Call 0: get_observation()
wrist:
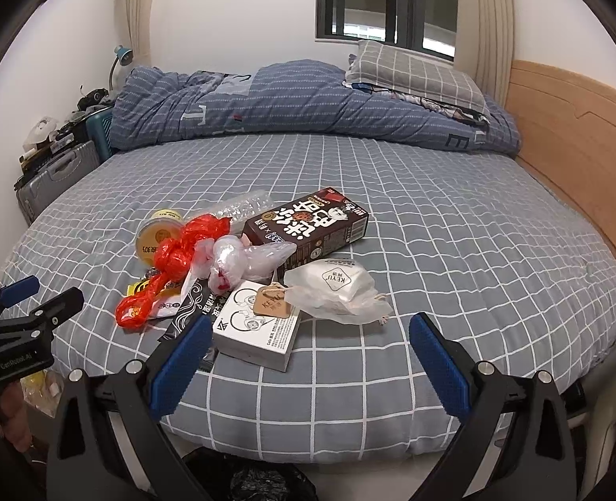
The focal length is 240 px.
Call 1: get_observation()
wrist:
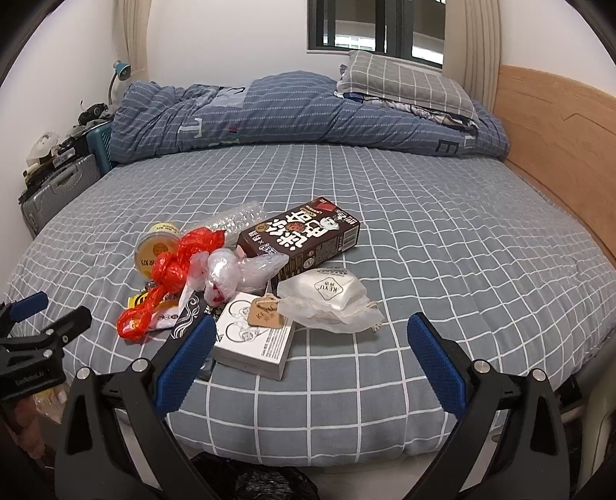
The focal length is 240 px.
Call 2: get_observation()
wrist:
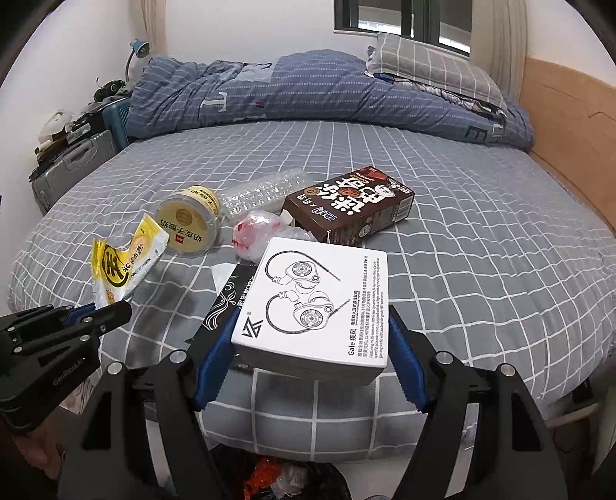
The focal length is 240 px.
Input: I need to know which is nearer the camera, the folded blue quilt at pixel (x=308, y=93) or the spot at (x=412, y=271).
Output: The spot at (x=412, y=271)
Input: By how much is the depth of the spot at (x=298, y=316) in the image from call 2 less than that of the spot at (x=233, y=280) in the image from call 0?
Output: 12.4 cm
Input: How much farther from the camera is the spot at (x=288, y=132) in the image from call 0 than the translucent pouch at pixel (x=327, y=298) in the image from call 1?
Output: 64.4 cm
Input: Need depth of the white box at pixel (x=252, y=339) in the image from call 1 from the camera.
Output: 19.7 cm
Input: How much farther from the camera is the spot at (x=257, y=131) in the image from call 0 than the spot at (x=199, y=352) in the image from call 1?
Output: 80.5 cm
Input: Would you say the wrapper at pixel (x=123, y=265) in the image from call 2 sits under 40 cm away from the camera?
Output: Yes
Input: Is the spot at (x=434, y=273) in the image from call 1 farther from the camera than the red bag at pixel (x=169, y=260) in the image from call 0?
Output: Yes
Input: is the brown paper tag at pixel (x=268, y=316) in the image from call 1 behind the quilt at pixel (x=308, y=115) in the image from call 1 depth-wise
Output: No
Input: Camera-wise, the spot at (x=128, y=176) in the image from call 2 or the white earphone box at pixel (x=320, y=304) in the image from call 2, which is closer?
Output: The white earphone box at pixel (x=320, y=304) in the image from call 2
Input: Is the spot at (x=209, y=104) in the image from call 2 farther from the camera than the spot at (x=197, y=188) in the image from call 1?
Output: Yes
